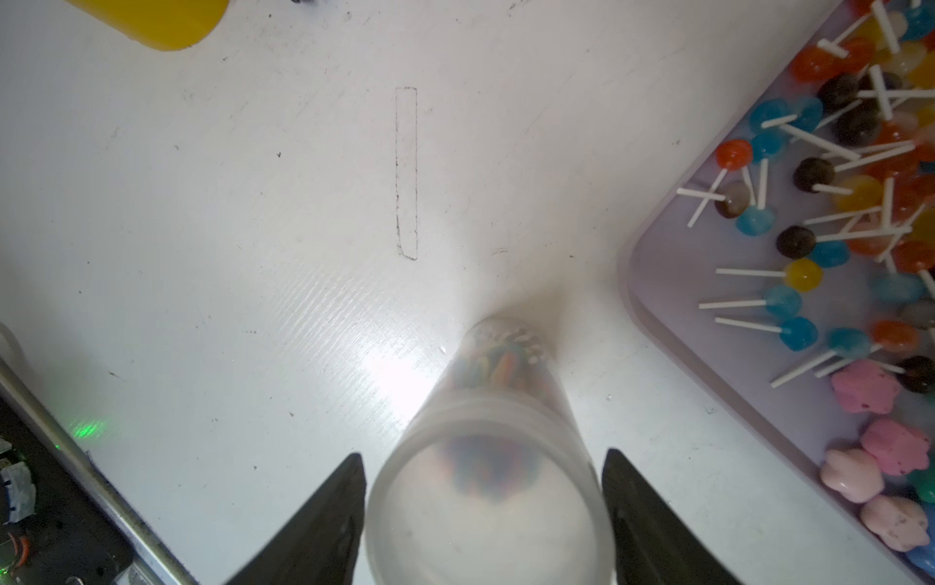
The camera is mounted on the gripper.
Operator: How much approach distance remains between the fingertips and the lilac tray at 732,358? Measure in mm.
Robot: About 73 millimeters
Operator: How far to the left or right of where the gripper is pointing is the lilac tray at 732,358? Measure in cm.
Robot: 13 centimeters to the right
